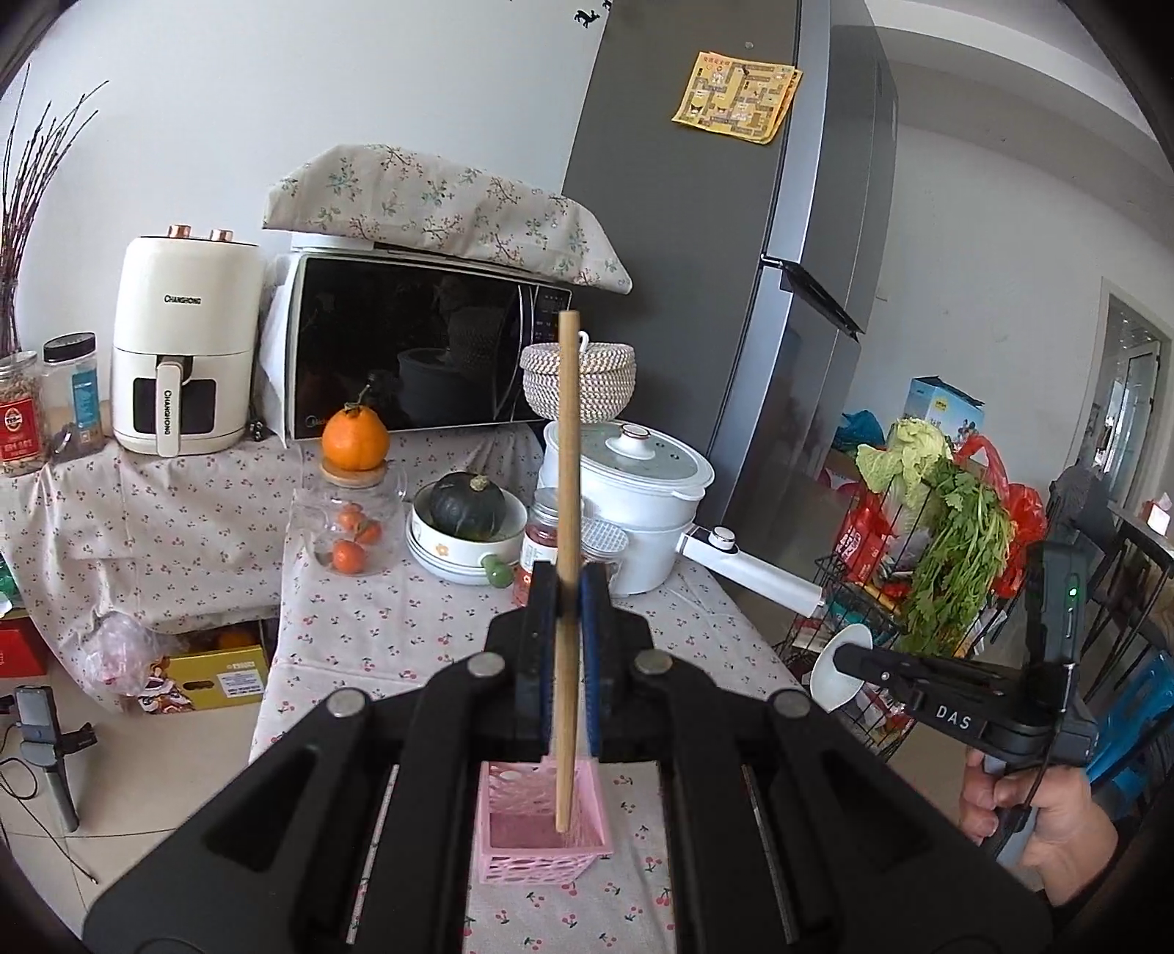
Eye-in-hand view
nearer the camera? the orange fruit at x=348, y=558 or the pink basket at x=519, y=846 The pink basket.
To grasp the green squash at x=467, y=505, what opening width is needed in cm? Roughly 9.9 centimeters.
